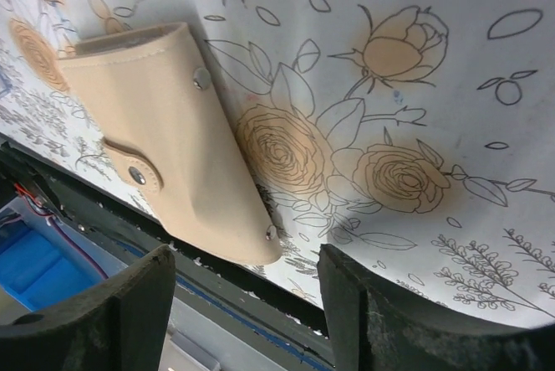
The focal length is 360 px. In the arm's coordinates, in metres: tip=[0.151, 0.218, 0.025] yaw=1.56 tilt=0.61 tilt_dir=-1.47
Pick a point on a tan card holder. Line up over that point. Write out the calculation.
Tan card holder: pixel (137, 77)
Where the gripper would land: (257, 235)
Offset right in the image ≈ -0.045 m
Offset up in the image ≈ 0.062 m
Image right, in the arm's axes = (cos(yaw), sin(yaw)) = (cos(1.56), sin(1.56)) = (0.011, 1.000)
Image up, in the arm's axes = (-sin(yaw), cos(yaw)) = (-1.000, 0.011)
Move = offset right * image right + offset up * image up = -0.045 * (0.011, 1.000) + 0.062 * (-1.000, 0.011) = (-0.062, -0.044) m
Target = tip + move = (0.151, 0.218) + (-0.062, -0.044) = (0.089, 0.174) m
Length of the move = sqrt((-0.062)^2 + (-0.044)^2) = 0.076 m
Lined up already (within 0.02 m)? 0.076 >= 0.02, so no
